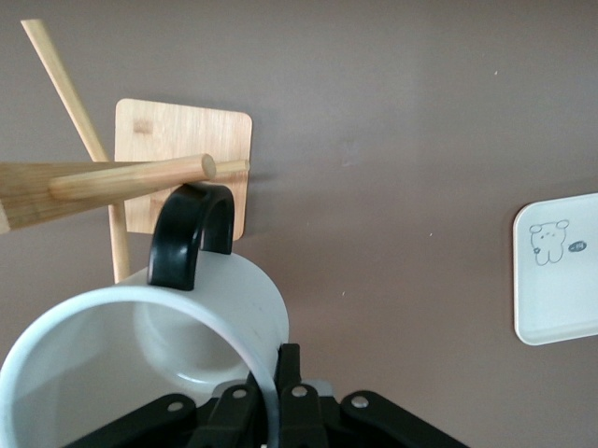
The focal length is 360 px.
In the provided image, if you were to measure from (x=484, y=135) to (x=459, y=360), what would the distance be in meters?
0.331

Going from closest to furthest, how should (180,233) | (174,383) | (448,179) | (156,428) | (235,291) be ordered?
(156,428)
(180,233)
(235,291)
(174,383)
(448,179)

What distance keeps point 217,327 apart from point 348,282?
40.0cm

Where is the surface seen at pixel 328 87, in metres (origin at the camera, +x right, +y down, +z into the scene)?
(0.033, -0.176, 0.451)

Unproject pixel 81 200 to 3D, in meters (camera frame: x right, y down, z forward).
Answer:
(-0.095, -0.012, 0.155)

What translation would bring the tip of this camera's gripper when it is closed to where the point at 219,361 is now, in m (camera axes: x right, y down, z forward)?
(-0.037, 0.014, 0.041)

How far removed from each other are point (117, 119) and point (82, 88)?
0.177 feet

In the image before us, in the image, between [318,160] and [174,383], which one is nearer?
[174,383]

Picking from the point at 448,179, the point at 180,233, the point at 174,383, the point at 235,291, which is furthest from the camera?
the point at 448,179

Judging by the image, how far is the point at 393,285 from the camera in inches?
20.11

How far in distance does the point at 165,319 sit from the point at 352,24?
408 millimetres

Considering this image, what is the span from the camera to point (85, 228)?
18.05 inches

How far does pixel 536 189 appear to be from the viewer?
0.502m

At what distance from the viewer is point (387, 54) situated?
45.0cm

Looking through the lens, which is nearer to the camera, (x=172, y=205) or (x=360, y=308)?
(x=172, y=205)

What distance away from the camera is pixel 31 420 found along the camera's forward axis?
0.126m

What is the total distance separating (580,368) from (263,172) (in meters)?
0.579

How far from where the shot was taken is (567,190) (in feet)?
1.662

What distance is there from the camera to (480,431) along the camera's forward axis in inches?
22.56

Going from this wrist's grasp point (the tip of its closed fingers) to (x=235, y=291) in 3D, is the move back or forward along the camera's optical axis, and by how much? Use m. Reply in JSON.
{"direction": "back", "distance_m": 0.022}

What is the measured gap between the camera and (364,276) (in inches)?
19.86

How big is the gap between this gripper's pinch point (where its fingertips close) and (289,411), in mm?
60

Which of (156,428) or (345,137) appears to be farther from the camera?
(345,137)

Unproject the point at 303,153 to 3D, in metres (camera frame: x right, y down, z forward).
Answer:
(0.002, -0.096, 0.465)

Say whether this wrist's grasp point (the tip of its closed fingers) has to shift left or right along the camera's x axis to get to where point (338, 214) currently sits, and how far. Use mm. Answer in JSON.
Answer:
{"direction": "right", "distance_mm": 59}

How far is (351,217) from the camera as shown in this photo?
1.595 feet

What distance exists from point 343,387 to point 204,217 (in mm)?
484
